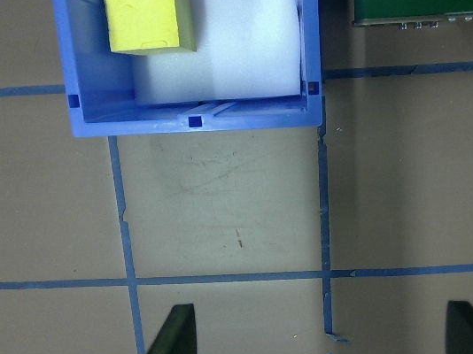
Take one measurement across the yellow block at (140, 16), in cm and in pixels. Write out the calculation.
True size: about 7.7 cm
Edge pixels: (107, 19), (191, 12)
Size in the image = sqrt((191 - 107)^2 + (19 - 12)^2) = 84 px
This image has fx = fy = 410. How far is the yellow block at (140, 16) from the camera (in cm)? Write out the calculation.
Depth = focal length * true size / size in the image = 410 * 7.7 / 84 = 37.6 cm
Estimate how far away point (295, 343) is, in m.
0.527
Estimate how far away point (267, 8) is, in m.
0.408
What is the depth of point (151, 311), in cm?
52.1
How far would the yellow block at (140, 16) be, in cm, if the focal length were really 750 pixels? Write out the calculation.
Depth = focal length * true size / size in the image = 750 * 7.7 / 84 = 68.8 cm
